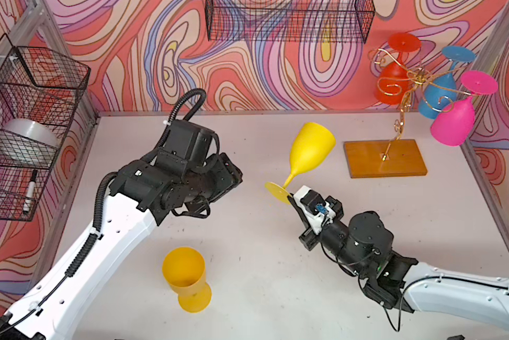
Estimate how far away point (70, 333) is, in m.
0.42
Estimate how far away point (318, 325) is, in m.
0.82
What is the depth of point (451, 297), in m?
0.54
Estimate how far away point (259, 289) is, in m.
0.88
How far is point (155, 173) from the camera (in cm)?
51.1
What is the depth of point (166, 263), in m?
0.74
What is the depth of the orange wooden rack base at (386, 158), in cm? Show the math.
Edges: (347, 160), (425, 156)
True size ≈ 22.6 cm
Size in pixels = √((425 - 347)² + (160 - 156)²) = 78 px
Focal length ≈ 380 px
Distance from the camera = focal length · true size / size in pixels = 380 · 22.6 / 78 = 110.1 cm
